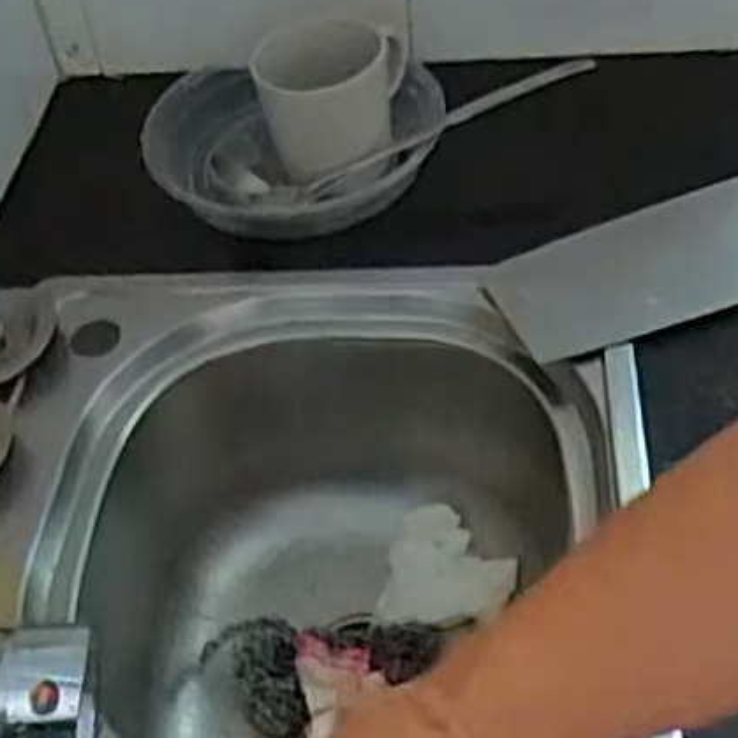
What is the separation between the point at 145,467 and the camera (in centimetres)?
78.8

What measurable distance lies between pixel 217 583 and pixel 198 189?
10.61 inches

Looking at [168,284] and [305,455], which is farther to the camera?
[305,455]

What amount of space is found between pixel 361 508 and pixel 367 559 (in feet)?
0.119

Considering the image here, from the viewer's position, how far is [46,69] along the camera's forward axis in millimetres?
875

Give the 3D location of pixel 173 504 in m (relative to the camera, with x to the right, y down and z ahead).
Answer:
(-0.134, 0.092, 0.797)

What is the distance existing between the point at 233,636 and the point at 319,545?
96 mm

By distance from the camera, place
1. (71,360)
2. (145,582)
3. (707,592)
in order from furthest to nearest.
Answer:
(145,582) > (71,360) > (707,592)

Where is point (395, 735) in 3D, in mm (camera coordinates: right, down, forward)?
(8, 108, 349)

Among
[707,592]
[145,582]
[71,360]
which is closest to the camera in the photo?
[707,592]

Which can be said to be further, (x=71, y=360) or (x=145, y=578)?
(x=145, y=578)

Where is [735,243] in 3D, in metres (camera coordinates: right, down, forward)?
(0.223, -0.076, 0.700)

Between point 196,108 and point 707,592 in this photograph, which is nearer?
point 707,592

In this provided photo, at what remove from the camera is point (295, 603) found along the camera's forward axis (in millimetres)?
801

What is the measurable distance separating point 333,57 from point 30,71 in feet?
0.911

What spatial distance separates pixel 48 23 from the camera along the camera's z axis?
860 mm

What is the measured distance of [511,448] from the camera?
80.4cm

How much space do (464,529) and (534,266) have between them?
0.631 feet

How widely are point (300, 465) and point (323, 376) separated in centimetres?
6.7

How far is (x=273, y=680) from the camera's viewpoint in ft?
2.362

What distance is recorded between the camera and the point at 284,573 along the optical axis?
0.799m

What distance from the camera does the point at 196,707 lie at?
0.716 m

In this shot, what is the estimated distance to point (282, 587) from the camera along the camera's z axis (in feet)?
2.624
